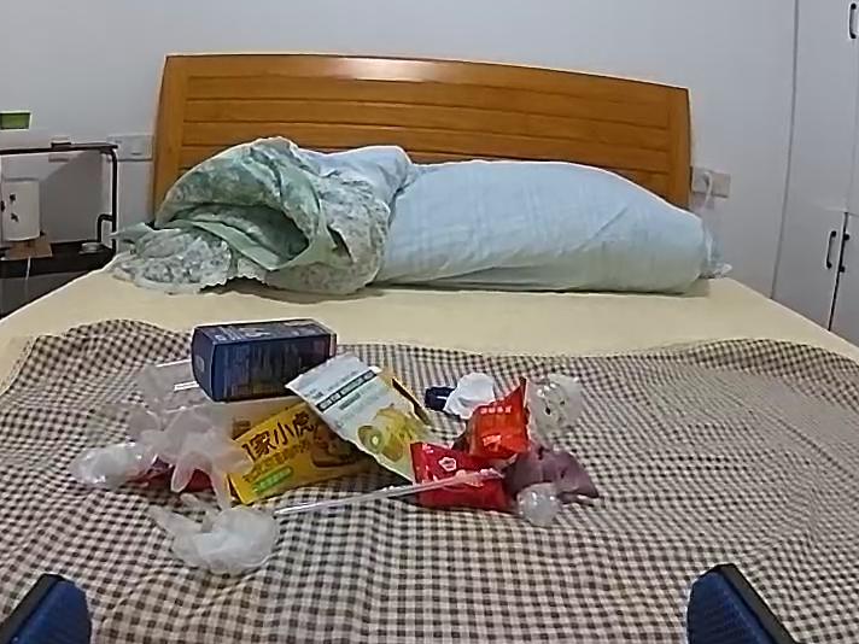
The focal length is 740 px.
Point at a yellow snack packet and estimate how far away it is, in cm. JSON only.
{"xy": [294, 466], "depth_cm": 65.6}
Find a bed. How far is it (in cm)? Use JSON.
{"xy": [638, 568], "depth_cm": 56.8}
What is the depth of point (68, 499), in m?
0.610
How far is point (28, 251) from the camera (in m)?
2.008
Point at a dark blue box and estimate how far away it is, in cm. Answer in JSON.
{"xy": [264, 345], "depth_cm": 68.3}
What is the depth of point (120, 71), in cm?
218.8
